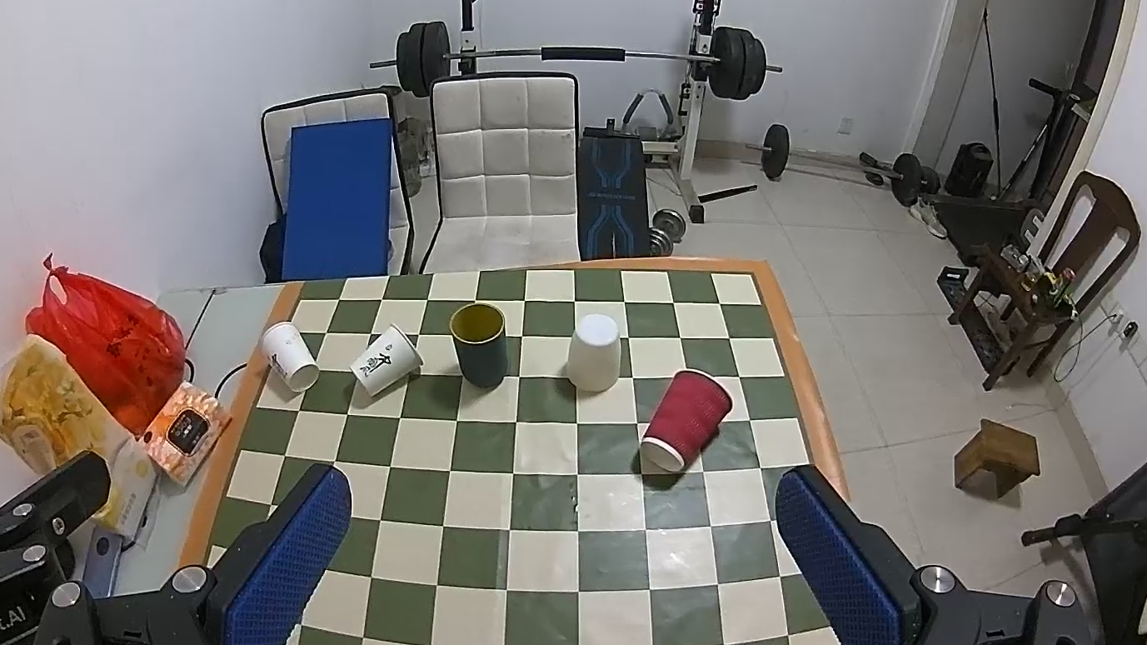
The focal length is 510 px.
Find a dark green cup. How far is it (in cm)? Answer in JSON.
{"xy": [481, 342], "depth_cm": 64.9}
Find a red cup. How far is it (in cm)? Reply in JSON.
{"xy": [685, 419], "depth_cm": 61.4}
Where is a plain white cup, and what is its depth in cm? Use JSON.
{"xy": [595, 352], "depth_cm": 67.4}
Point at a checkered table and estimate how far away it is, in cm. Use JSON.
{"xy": [566, 588], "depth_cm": 53.2}
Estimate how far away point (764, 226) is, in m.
2.271
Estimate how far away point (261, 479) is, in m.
0.605
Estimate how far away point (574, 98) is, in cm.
130.9
